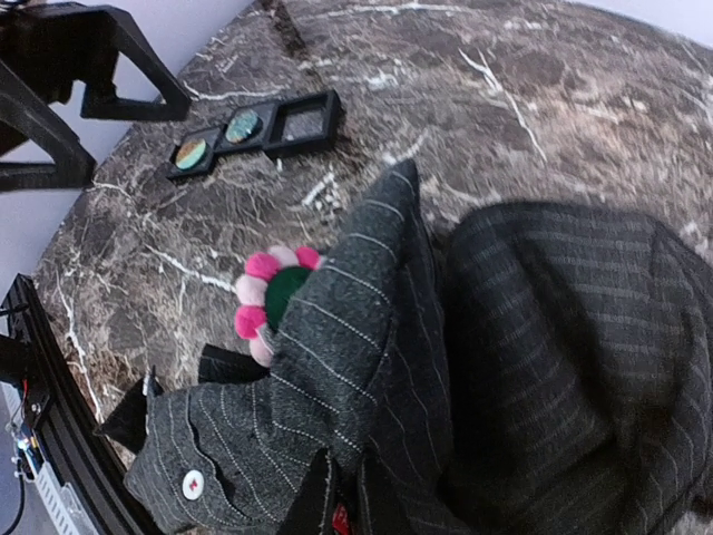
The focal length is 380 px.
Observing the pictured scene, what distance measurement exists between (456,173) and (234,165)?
0.23 m

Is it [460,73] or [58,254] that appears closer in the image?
[460,73]

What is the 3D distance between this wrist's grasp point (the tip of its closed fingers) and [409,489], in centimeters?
4.8

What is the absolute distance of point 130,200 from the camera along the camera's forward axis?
43.7 centimetres

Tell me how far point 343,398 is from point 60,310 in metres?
0.50

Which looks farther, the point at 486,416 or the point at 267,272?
the point at 267,272

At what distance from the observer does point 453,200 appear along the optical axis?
283mm

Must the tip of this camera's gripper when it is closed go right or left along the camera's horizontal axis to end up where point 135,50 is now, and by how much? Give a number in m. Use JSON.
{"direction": "left", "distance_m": 0.110}

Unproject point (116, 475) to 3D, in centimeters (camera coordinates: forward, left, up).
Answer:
(28.2, 22.0, -19.8)

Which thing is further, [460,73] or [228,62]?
[228,62]

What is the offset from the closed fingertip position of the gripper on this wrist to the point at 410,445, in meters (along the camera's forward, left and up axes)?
(0.034, -0.023, -0.013)

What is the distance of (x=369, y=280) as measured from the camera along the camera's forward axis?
101mm

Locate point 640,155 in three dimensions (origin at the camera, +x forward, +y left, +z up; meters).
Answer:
(0.240, -0.242, 0.092)

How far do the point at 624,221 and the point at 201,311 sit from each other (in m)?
0.32

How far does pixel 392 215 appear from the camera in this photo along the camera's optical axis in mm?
115

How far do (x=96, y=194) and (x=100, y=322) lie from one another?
9.06 inches

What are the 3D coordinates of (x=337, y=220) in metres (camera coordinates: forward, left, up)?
(0.311, 0.007, 0.039)

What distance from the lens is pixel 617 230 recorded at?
149mm

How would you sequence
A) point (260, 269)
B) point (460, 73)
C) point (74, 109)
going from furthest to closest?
1. point (74, 109)
2. point (460, 73)
3. point (260, 269)

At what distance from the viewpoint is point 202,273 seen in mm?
339

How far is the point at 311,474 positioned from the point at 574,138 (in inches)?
12.38

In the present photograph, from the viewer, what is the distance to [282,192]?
345mm

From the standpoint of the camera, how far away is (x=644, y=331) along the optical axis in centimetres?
13.3

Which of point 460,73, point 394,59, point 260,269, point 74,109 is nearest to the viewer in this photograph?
point 260,269

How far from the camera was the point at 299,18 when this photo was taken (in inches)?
19.27

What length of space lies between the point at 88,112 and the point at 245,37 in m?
0.44

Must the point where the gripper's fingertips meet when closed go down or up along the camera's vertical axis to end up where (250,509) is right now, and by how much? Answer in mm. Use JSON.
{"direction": "down", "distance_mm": 28}
